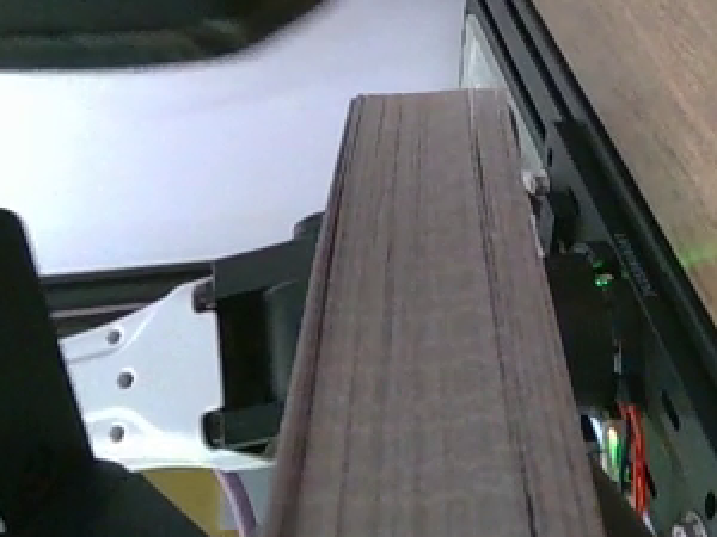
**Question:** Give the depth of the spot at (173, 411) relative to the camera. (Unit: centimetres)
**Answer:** 32.7 centimetres.

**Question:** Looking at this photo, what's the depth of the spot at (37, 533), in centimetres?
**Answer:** 15.3 centimetres.

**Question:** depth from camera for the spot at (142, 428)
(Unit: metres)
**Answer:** 0.330 metres.

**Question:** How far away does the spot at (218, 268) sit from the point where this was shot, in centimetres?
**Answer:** 33.4 centimetres.

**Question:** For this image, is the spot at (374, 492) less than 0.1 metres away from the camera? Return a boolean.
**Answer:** True

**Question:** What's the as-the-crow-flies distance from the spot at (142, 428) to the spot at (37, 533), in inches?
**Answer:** 7.1 inches.

